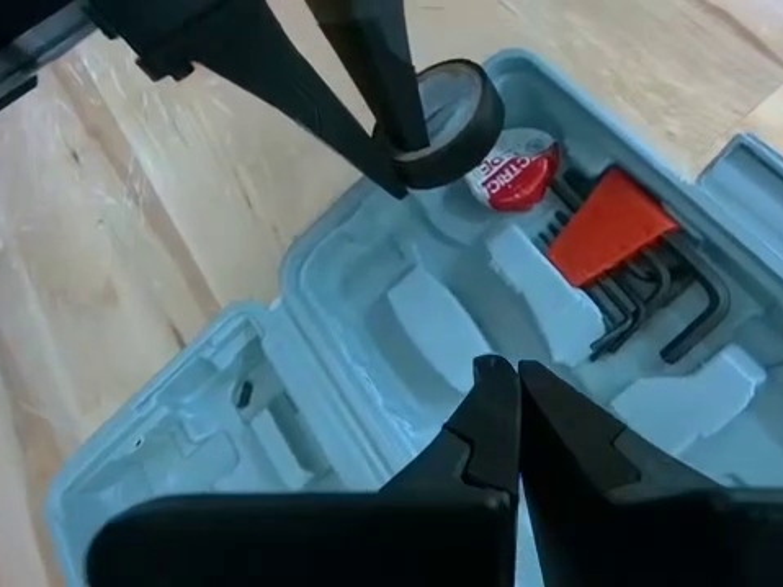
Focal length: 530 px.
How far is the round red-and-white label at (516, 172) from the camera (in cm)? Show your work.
Real span ≈ 3.3 cm
Endpoints: (488, 206), (549, 134)
Apparent span = √((549 − 488)² + (206 − 134)²) = 94 px
Depth = focal length × real span / apparent span = 530 × 3.3 / 94 = 18.6 cm
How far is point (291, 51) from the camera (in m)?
0.13
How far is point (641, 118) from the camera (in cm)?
18.7
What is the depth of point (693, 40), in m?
0.19
